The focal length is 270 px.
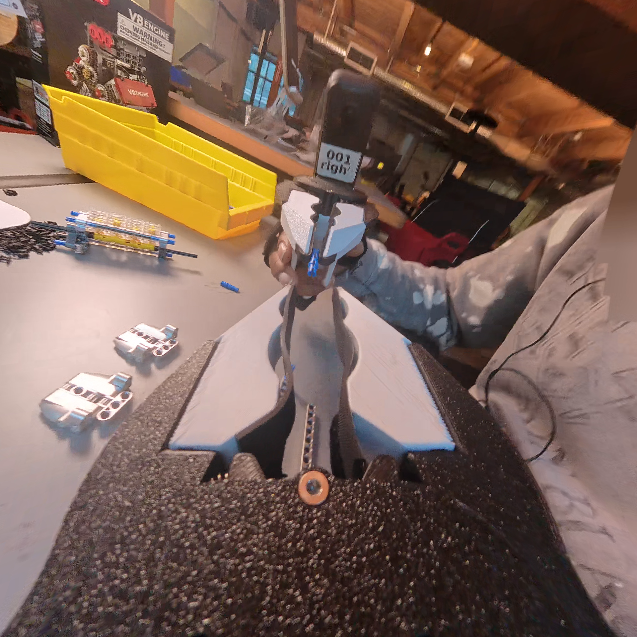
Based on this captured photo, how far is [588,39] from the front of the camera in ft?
9.054

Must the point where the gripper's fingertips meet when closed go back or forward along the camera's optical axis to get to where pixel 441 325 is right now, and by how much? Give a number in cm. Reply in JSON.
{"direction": "forward", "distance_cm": 25.0}

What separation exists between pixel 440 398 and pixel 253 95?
5261mm

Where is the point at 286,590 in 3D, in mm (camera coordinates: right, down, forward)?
(-5, 41, 40)

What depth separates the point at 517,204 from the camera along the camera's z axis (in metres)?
1.135

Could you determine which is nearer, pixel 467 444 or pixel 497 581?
pixel 497 581

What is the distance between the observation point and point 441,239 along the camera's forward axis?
1.001 meters

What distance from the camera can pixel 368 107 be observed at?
0.221 m

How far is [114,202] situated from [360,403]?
1.647 feet

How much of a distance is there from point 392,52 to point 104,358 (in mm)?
6917

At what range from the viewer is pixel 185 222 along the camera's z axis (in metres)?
0.431

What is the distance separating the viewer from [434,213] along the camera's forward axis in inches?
54.88

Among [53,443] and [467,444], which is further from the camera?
[53,443]

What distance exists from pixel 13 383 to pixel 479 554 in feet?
0.806

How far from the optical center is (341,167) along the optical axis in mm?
263

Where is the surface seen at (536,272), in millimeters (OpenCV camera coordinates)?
(263, -55, 322)

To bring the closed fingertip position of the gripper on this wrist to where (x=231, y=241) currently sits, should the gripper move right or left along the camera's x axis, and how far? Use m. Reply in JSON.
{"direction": "left", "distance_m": 0.152}

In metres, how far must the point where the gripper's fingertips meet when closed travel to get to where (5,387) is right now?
0.197

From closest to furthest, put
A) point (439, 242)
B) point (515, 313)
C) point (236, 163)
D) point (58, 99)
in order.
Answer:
point (515, 313)
point (58, 99)
point (236, 163)
point (439, 242)

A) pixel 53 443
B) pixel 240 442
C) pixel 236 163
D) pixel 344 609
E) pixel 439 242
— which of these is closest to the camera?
pixel 344 609

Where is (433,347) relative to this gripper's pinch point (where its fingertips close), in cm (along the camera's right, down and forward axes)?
(18.0, 6.0, 26.4)

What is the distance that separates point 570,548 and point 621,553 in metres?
0.024

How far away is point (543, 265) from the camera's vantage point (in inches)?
12.19

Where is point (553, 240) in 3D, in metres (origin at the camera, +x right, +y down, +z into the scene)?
(0.267, -0.089, 0.304)

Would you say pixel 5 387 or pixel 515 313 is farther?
pixel 515 313

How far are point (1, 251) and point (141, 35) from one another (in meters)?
0.500

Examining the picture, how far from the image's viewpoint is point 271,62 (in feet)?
12.770
